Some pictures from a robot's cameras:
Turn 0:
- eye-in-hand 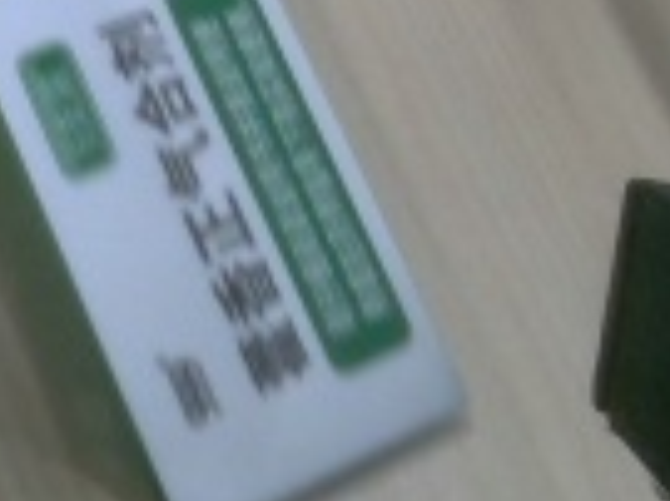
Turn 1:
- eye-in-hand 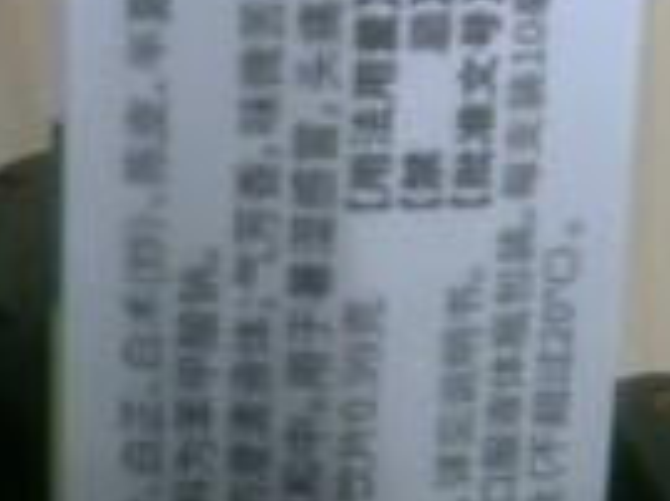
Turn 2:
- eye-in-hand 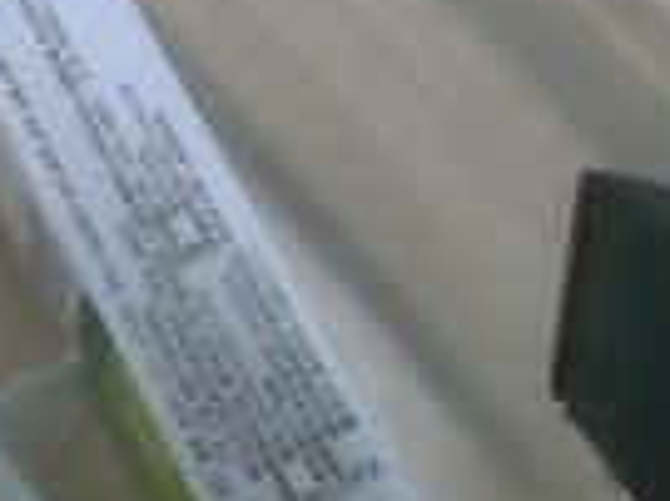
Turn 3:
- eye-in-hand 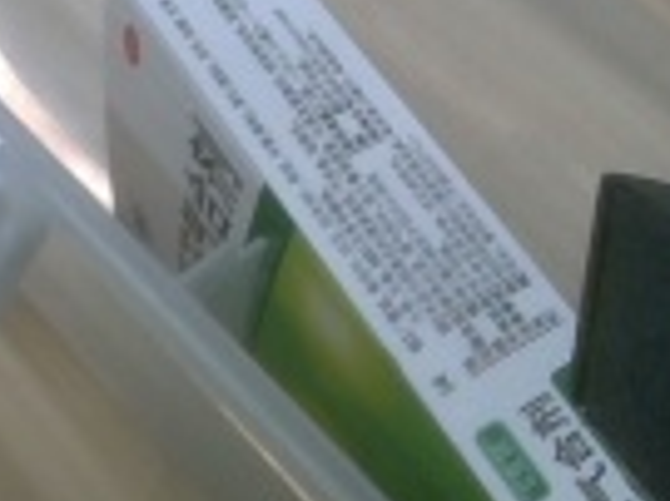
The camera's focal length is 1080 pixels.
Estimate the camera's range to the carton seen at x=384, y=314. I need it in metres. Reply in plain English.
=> Along the camera's viewing axis, the carton seen at x=384, y=314 is 0.16 m out.
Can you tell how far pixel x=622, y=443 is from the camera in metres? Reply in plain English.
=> The range from the camera to pixel x=622, y=443 is 0.10 m.
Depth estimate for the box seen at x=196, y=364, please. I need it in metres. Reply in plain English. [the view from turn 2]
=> The distance between the lens and the box seen at x=196, y=364 is 0.15 m.
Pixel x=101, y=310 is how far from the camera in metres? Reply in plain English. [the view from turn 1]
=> Pixel x=101, y=310 sits 0.06 m from the camera.
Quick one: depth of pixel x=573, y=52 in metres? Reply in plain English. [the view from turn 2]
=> The estimated depth of pixel x=573, y=52 from the camera is 0.29 m.
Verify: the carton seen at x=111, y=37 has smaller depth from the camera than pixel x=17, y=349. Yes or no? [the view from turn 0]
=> Yes
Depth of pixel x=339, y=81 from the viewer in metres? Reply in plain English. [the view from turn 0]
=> Pixel x=339, y=81 lies at roughly 0.20 m from the camera.
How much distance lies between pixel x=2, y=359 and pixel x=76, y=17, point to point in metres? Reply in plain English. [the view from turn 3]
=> Measured point to point, pixel x=2, y=359 and pixel x=76, y=17 are 0.10 m apart.
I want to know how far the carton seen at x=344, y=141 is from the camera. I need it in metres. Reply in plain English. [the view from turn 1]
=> The range from the camera to the carton seen at x=344, y=141 is 0.06 m.
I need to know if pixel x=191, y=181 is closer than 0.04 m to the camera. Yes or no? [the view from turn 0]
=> No
